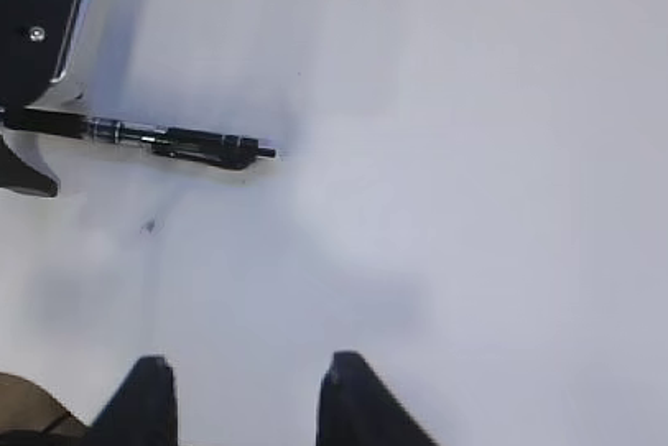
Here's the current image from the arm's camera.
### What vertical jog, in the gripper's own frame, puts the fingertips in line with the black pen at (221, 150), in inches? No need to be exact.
Down: 2 in.

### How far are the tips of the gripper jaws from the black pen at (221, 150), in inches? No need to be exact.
About 10 in.

